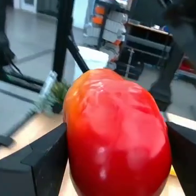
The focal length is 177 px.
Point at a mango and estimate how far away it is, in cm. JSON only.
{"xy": [116, 133], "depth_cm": 7.3}
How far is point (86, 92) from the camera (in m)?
0.095
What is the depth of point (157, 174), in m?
0.073
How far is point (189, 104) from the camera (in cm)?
308.6
